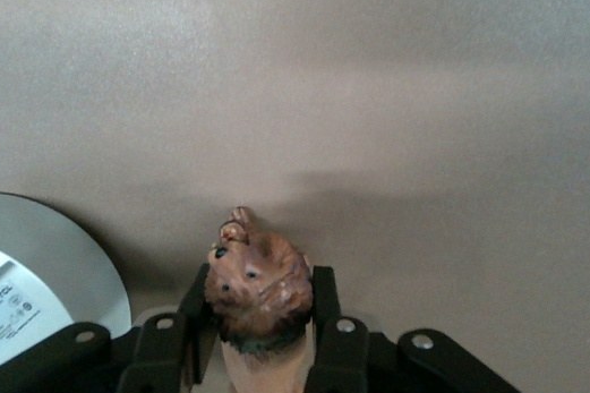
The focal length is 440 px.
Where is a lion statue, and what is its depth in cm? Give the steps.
Pixel: (258, 290)
Opposite edges: (213, 311), (311, 306)
Size in pixels = √((311 − 213)² + (311 − 306)²) = 98 px
True size ≈ 2.8 cm
Distance = focal length × true size ÷ size in pixels = 440 × 2.8 ÷ 98 = 12.6 cm
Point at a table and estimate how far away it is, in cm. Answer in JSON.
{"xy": [381, 37], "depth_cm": 16.3}
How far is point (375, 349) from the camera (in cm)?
11.5
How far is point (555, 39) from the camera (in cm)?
15.9
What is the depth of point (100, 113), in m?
0.178
